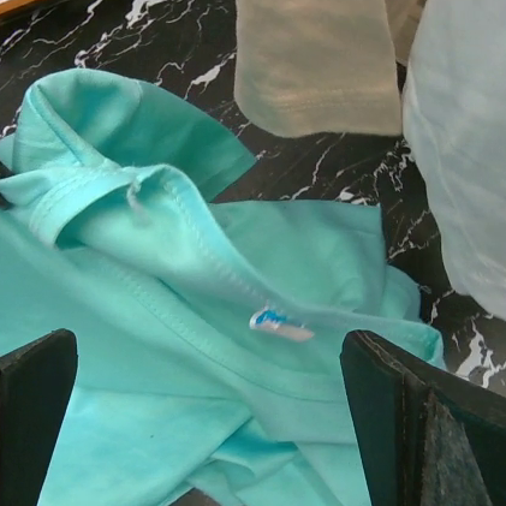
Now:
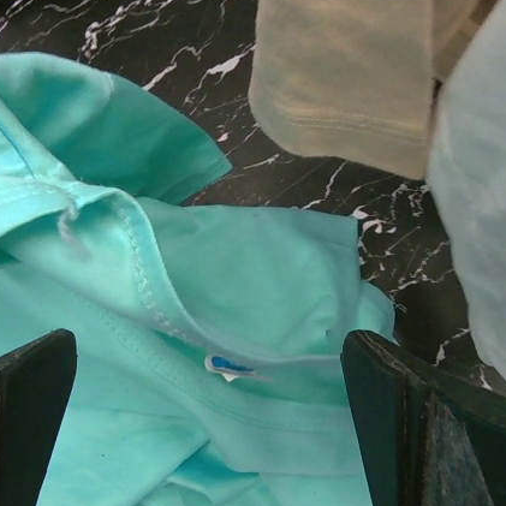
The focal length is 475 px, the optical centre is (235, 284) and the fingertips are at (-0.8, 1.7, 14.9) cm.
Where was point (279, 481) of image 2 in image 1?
[317, 452]
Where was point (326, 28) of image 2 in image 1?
[299, 22]
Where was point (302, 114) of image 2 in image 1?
[288, 100]
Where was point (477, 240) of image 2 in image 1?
[442, 176]
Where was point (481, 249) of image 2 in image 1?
[445, 183]
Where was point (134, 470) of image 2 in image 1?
[180, 449]
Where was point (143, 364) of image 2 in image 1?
[189, 345]
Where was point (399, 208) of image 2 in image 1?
[381, 185]
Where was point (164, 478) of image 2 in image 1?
[208, 455]
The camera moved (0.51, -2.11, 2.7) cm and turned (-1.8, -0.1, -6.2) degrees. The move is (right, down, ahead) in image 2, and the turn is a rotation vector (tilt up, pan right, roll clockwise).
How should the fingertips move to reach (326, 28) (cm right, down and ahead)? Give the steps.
Match in image 1: (299, 22)
Lens distortion: small
Without the rotation = (299, 22) rotated by (1.8, 0.1, 6.2) degrees = (330, 11)
Shift in y = 11 - 28 = -17 px
Pixels from centre = 11 - 284 = -273 px
Depth = (focal length * move down - pixels from centre * move ahead) / shift = (475 * (-2.11) - (-273) * 2.7) / (-17) = (-1002.25 - (-737.1)) / (-17) = -265.15 / (-17) = 15.6 cm
Right of the camera ~ 3.0 cm
Down from the camera ~ -8.6 cm
Offset = (right, down, depth) - fingertips = (3.0, -8.6, 15.6) - (-0.8, 1.7, 14.9) = (3.8, -10.3, 0.7) cm
Would the fingertips close on that exact spot? no
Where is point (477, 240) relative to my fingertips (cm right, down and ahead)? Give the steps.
Match in image 1: (442, 176)
Lens distortion: small
Without the rotation = (442, 176) rotated by (1.8, 0.1, 6.2) degrees = (456, 183)
Shift in y = 183 - 240 = -57 px
Pixels from centre = 183 - 284 = -101 px
Depth = (focal length * move down - pixels from centre * move ahead) / shift = (475 * (-2.11) - (-101) * 2.7) / (-57) = (-1002.25 - (-272.7)) / (-57) = -729.55 / (-57) = 12.8 cm
Right of the camera = (x - centre x) * depth / focal length = (477 - 235) * 12.8 / 475 = 6.5 cm
Down from the camera = (y - centre y) * depth / focal length = (240 - 284) * 12.8 / 475 = -1.2 cm
Offset = (right, down, depth) - fingertips = (6.5, -1.2, 12.8) - (-0.8, 1.7, 14.9) = (7.3, -2.9, -2.1) cm
Would the fingertips close on that exact spot? no
